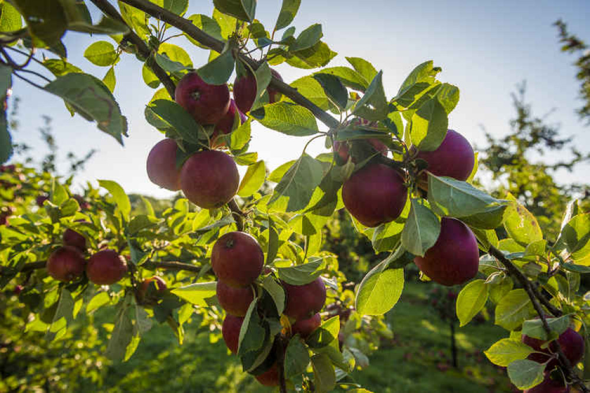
Does the cluster of apples at (392, 197) fit in 2 inches of space side to side?
Options: No | Yes
No
Depth to the apple at (451, 255), please.
Options: 72.3 inches | 16.3 inches | 152.0 inches | 34.4 inches
16.3 inches
What would the cluster of apples at (392, 197) measure tip to tip?
Options: 4.9 inches | 8.1 inches | 2.9 inches
8.1 inches
Hey, how wide's the apple at (451, 255)?
Options: 1.8 inches | 1.2 inches | 2.8 inches
2.8 inches
